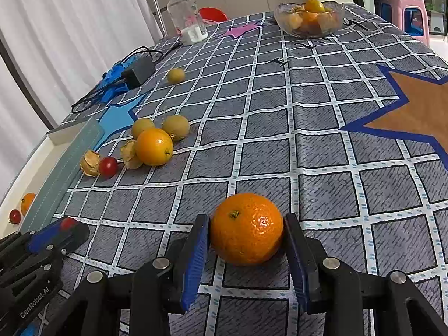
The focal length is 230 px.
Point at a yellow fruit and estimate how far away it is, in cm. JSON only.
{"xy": [175, 125], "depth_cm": 20.4}
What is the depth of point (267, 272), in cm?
11.3
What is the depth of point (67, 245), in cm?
13.7
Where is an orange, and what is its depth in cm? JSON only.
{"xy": [247, 223], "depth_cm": 10.2}
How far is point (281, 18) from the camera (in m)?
0.325
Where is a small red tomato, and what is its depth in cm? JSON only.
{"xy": [108, 164], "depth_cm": 20.5}
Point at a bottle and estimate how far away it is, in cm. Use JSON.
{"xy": [182, 7], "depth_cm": 42.1}
